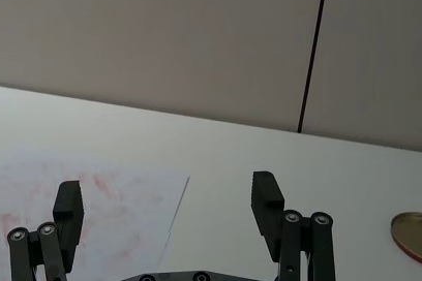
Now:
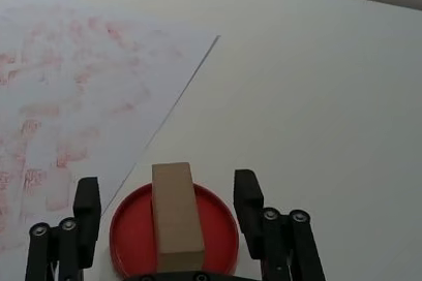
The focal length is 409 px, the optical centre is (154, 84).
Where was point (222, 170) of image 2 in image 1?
out of view
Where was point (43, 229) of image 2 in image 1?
on the gripper
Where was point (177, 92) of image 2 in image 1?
[163, 236]
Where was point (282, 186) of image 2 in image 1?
out of view
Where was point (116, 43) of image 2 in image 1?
[104, 194]
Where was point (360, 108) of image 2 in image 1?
hidden
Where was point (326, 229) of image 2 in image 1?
out of view
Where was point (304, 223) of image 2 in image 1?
on the gripper
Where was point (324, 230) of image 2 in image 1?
out of view
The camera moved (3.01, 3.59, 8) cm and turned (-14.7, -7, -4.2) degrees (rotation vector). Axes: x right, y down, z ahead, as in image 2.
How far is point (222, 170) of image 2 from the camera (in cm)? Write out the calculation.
In image 1: out of view, so can't triangulate
Estimated depth ≈ 24.9 cm
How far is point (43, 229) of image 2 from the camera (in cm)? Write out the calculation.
In image 1: it moves with the camera, so can't triangulate
Estimated depth ≈ 14.7 cm
